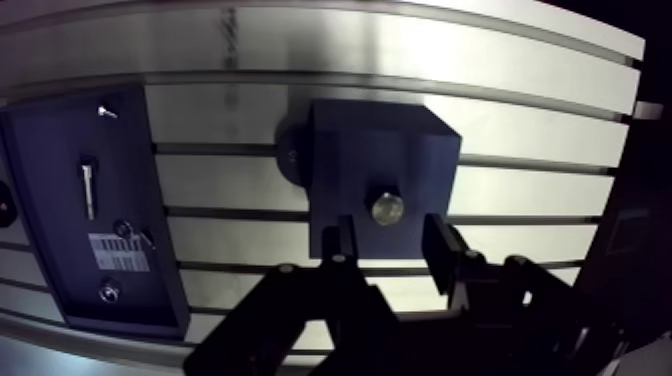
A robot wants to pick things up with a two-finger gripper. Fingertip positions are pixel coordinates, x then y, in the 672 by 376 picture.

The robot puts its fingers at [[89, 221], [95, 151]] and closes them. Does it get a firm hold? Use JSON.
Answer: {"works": true}

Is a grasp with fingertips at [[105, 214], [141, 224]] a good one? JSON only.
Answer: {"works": false, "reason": "misses"}

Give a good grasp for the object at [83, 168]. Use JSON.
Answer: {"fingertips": [[74, 185], [109, 190]]}

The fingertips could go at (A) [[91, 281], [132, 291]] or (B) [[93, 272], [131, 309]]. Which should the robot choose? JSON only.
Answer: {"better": "A", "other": "blocked"}

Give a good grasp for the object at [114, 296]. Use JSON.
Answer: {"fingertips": [[83, 284], [141, 294]]}

